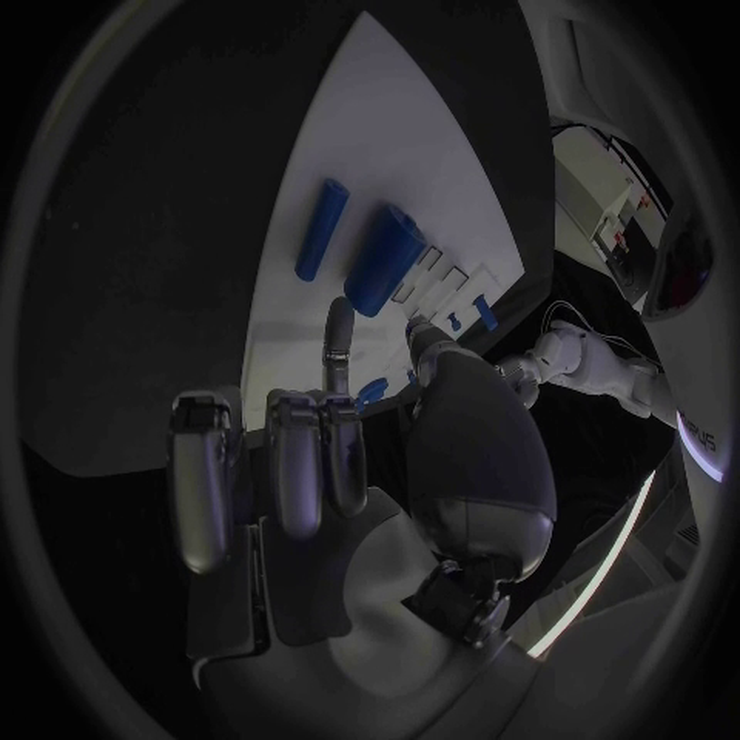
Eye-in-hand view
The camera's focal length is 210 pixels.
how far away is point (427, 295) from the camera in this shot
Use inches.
Roughly 7.5 in
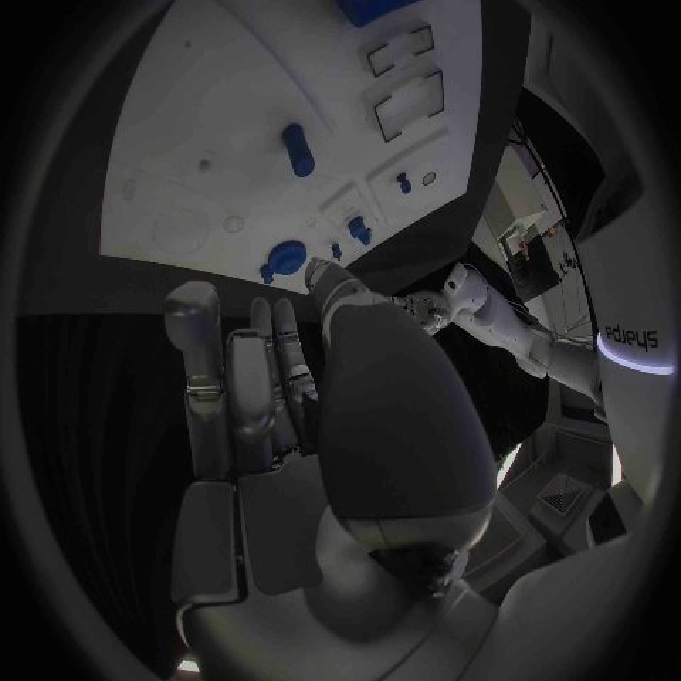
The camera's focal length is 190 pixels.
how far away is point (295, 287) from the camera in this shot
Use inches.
Roughly 15.5 in
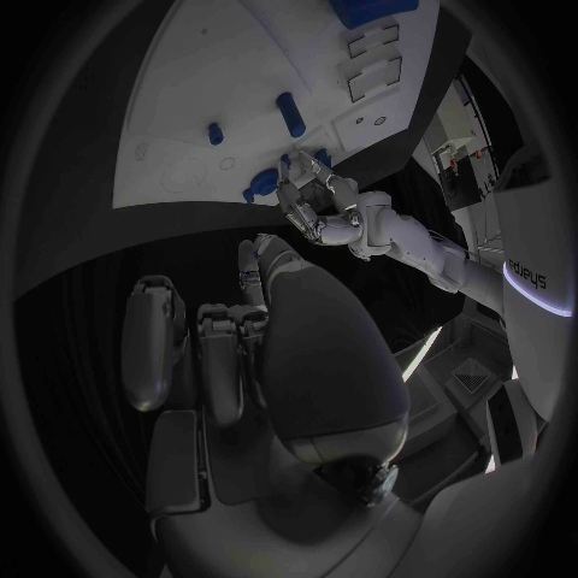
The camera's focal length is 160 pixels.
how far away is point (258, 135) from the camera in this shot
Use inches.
Roughly 6.2 in
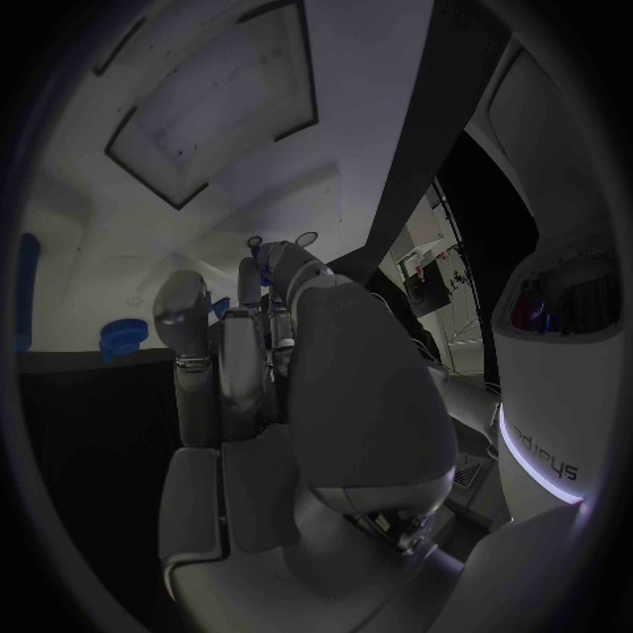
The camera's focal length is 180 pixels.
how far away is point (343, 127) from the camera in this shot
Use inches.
Roughly 2.8 in
